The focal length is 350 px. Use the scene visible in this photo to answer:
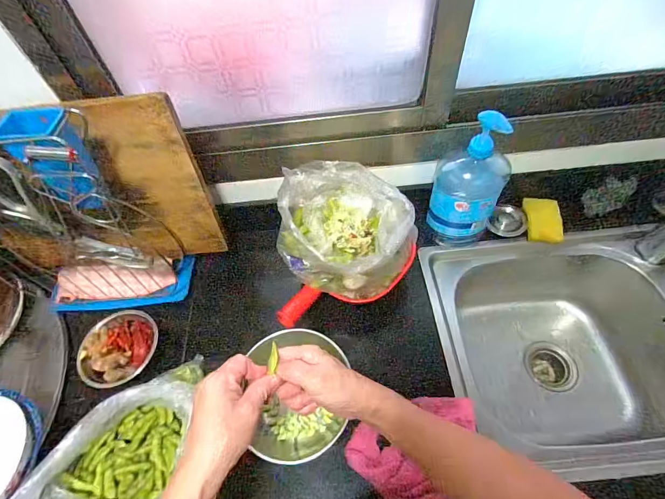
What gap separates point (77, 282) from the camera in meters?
0.63

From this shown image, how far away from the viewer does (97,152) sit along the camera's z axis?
514 mm

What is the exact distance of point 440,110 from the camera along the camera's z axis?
573 millimetres

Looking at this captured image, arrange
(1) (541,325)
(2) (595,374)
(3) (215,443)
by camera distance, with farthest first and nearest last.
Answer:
1. (1) (541,325)
2. (2) (595,374)
3. (3) (215,443)

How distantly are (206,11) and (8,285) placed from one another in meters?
0.59

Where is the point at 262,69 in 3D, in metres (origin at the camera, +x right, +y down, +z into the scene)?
(-0.103, -0.264, 0.511)

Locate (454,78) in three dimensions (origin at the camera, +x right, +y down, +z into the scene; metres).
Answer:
(0.185, -0.260, 0.532)

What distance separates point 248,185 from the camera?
66.4 centimetres

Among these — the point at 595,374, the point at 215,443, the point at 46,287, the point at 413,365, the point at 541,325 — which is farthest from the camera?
the point at 541,325

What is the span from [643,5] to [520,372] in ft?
2.50

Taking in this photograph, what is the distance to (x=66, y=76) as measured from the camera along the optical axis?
0.48m

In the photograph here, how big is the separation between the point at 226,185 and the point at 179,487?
0.48 meters

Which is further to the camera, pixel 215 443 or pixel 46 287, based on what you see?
pixel 46 287

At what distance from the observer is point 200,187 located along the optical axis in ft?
1.86

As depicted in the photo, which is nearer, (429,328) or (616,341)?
(429,328)

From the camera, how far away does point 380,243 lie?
20.12 inches

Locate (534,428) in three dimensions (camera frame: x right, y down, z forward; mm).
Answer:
(403, 357, 696)

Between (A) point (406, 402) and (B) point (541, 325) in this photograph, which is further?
(B) point (541, 325)

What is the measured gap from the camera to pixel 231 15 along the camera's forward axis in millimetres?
460

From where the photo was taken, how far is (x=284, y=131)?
61.0cm

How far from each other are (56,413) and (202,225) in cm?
39.4

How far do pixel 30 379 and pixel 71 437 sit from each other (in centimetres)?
22.6

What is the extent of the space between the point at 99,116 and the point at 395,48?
426 millimetres
